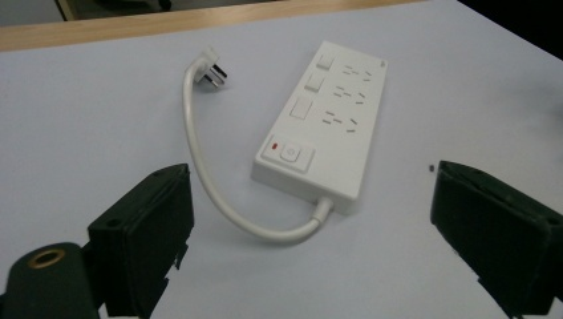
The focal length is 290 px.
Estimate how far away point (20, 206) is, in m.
0.201
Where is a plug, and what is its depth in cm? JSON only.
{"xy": [210, 72], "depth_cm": 29.5}
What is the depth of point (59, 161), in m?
0.228
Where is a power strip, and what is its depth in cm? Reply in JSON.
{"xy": [311, 156], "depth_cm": 23.3}
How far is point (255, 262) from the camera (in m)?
0.200
